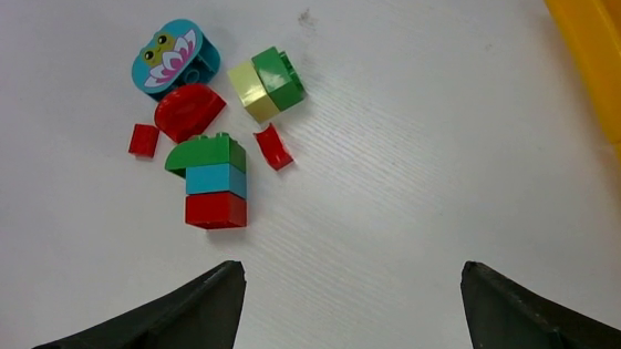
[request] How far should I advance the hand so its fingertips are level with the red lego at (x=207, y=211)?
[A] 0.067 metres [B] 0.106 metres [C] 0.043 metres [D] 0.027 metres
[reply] [B]
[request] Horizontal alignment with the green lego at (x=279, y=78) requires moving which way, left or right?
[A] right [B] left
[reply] [B]
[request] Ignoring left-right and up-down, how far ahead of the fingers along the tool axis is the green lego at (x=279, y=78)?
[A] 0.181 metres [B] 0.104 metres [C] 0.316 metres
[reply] [A]
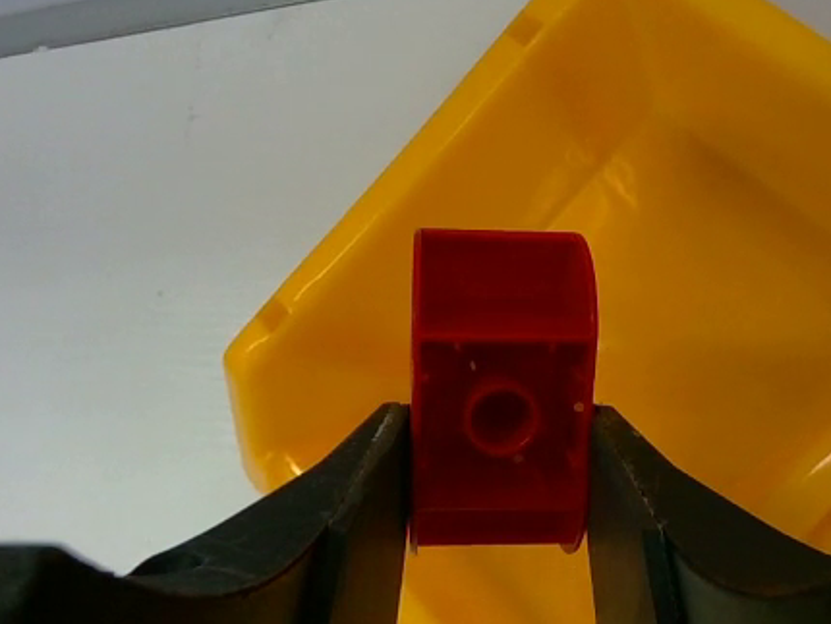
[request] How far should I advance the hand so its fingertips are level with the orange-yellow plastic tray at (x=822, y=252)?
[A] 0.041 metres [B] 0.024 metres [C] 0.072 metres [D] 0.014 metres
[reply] [C]
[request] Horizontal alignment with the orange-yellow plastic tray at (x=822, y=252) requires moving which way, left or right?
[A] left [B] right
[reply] [B]
